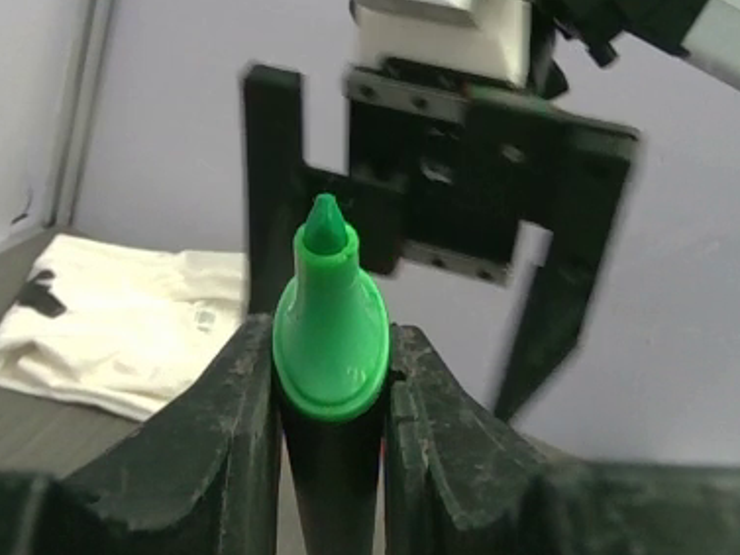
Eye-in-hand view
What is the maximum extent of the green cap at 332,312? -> 30 millimetres
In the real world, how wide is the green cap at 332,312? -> 15 millimetres
